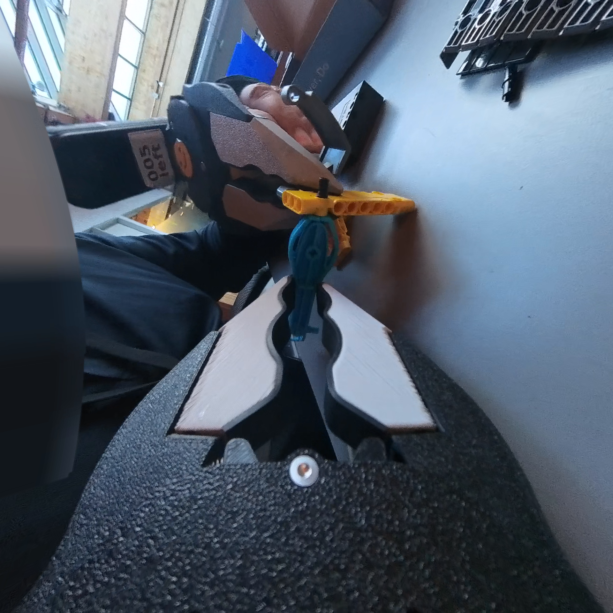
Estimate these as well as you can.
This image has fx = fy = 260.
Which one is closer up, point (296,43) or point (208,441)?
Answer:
point (208,441)
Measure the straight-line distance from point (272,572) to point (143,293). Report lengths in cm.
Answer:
33.6
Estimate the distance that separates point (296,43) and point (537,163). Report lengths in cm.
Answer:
67.8
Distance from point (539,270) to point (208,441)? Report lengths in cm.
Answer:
11.2
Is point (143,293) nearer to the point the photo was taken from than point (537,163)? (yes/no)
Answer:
no
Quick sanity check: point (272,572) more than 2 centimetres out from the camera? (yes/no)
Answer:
yes
